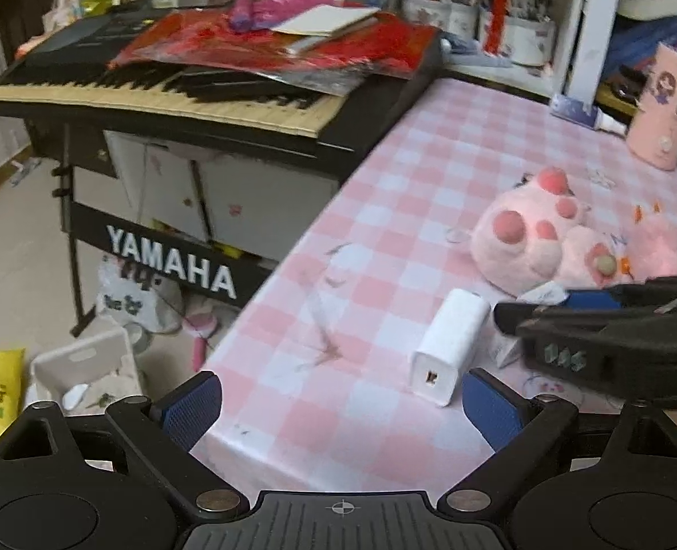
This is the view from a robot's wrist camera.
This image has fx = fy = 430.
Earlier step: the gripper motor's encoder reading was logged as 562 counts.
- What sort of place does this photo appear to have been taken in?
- A cluttered room indoors
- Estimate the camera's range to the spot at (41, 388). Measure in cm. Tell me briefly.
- Somewhere near 87.6 cm.
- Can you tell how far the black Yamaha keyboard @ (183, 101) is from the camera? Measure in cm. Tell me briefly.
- The camera is 48.4 cm from the black Yamaha keyboard @ (183, 101).
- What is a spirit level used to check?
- A spirit level is used to check whether a surface is perfectly horizontal or vertical.
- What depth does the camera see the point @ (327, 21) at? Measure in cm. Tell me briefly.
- Depth: 52.9 cm.
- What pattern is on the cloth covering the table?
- The cloth has a pink and white checked pattern.
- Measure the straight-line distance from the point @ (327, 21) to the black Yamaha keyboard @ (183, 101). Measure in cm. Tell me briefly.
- Around 23.0 cm.
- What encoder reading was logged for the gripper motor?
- The logged encoder reading was 562 counts.
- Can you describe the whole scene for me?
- A black gripper reaches over a table with a pink and white checked cover, where a white block-shaped object and a pink plush toy are sitting. To the left is a Yamaha keyboard on a stand with red plastic and other items piled on top. Bags and a pale open container are on the floor below.
